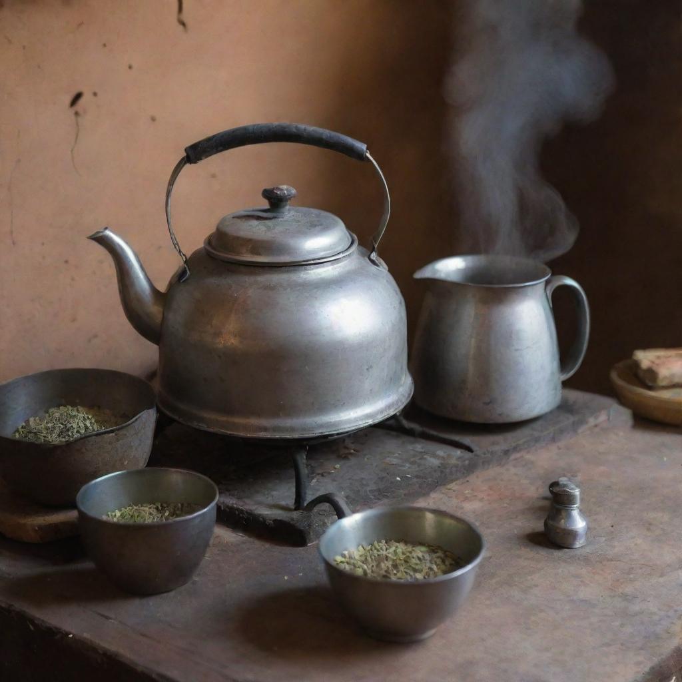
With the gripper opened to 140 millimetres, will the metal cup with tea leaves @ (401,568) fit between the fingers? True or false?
true

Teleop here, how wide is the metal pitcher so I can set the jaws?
That'd be about 145 millimetres.

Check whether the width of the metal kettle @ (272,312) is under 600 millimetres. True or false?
true

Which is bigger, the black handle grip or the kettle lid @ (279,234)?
The black handle grip.

